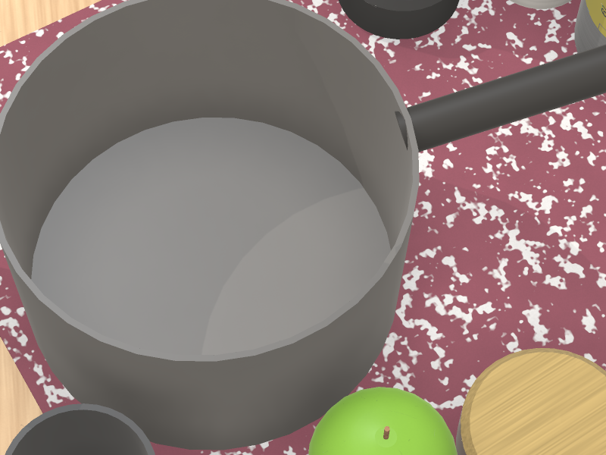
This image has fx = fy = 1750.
Relative to the camera, pixel (563, 353) sits at a depth of thirty-four inches.
The Euclidean distance from pixel (29, 99) to the pot located at (225, 208) measures five inches.
Measured from the camera, the pot located at (225, 208) is thirty-seven inches away.
Pixel (29, 99) has a depth from the camera of thirty-three inches.
Between pixel (218, 363) and pixel (40, 208), the distance is seven inches.
The range from the camera to pixel (249, 433) is thirty-four inches.
